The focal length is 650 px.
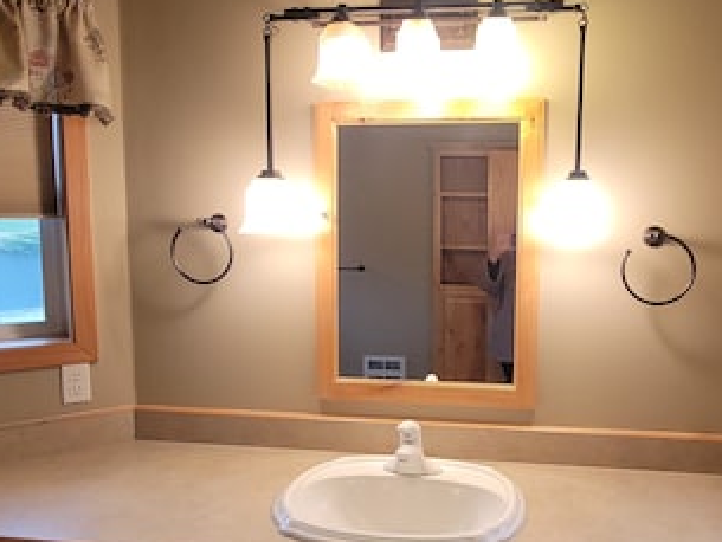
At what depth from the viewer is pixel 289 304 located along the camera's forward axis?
1.76 m

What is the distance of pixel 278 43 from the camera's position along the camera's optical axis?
1.70 m

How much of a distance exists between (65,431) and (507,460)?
3.81ft

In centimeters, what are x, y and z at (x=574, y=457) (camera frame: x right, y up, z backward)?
(54, -47, -156)

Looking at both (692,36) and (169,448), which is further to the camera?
(169,448)

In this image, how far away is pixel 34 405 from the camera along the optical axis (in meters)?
1.77

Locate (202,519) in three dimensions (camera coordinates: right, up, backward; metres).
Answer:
(-0.31, -0.51, -1.36)

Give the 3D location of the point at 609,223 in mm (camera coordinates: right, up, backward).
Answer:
(608, 115, -1511)

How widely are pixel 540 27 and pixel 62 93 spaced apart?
3.84ft

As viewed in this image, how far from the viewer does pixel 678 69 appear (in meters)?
1.44

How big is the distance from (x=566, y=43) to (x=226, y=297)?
1086 millimetres

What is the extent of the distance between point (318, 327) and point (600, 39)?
1.00 meters

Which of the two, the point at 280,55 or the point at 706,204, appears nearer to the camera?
the point at 706,204

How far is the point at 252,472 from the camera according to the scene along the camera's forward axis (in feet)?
5.29

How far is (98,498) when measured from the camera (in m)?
1.49

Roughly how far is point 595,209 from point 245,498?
102 centimetres

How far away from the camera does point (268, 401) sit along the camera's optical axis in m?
1.79

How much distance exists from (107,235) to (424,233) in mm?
851

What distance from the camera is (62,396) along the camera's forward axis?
1799 mm

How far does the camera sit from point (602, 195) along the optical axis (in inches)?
59.4

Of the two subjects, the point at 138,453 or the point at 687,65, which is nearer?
the point at 687,65
